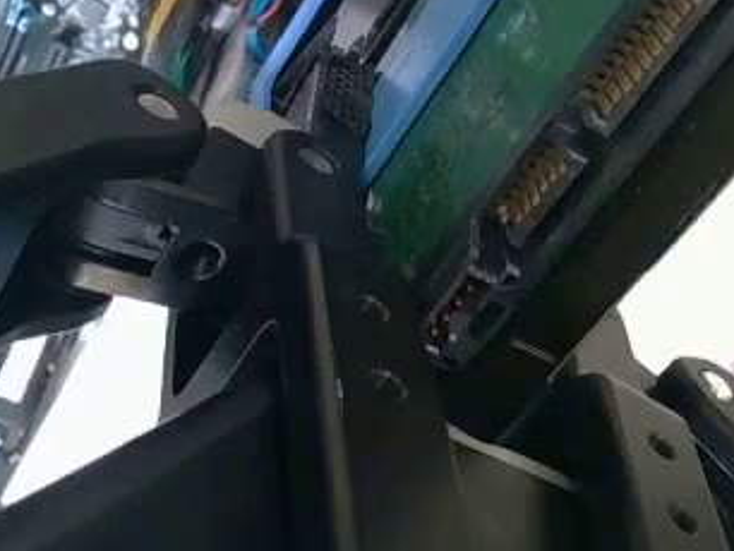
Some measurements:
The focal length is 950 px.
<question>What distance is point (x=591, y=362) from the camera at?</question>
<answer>approximately 11 centimetres</answer>
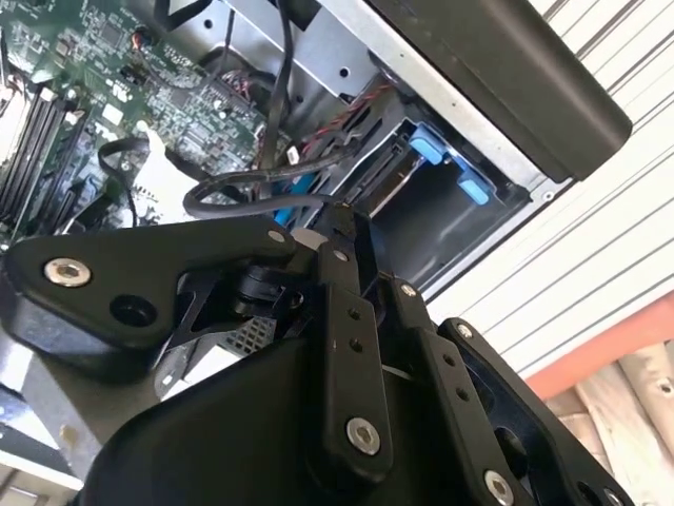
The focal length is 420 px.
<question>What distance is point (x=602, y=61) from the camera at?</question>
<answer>approximately 31 centimetres</answer>
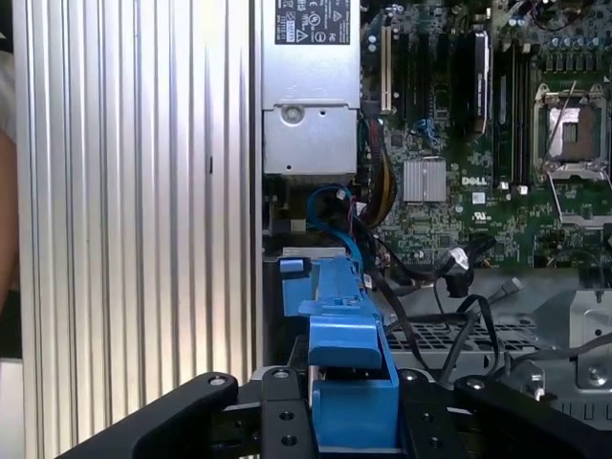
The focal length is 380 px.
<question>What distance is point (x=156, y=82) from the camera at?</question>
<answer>approximately 42 centimetres</answer>
